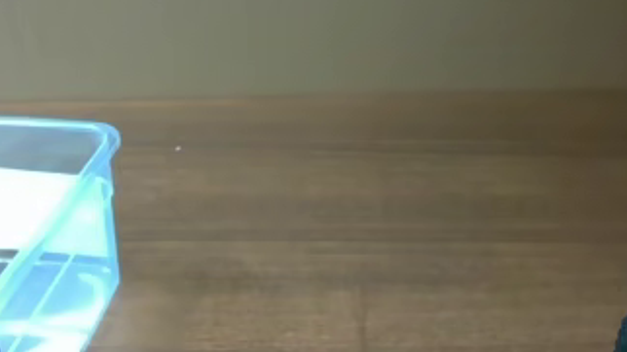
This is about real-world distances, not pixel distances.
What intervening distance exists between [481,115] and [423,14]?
0.112 metres

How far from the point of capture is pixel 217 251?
416mm

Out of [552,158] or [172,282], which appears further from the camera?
[552,158]

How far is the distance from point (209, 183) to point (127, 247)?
0.292 feet

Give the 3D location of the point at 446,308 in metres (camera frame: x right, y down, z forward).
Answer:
(0.077, 0.075, 0.375)

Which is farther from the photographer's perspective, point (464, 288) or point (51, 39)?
point (51, 39)

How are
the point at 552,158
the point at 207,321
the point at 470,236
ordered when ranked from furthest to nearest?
the point at 552,158, the point at 470,236, the point at 207,321

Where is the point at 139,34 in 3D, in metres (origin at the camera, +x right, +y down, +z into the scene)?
(-0.167, -0.137, 0.593)

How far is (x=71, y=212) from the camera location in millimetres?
300

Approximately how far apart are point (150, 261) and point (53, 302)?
101 millimetres

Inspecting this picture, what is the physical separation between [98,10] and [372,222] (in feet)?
1.096

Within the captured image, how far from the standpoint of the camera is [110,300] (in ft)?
1.234

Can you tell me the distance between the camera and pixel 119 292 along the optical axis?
0.383m

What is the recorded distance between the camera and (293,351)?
346 mm

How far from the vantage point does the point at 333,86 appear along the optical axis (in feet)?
2.085

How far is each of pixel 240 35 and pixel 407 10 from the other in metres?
0.163

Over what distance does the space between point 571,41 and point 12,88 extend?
0.559 m

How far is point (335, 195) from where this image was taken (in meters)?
0.474

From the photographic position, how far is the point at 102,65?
607 mm

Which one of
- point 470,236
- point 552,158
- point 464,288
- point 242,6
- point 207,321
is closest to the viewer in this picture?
point 207,321

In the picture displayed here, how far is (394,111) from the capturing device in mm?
598

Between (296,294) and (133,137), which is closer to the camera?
(296,294)

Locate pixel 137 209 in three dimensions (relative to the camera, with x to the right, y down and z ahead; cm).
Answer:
(-12.7, 2.3, 45.6)
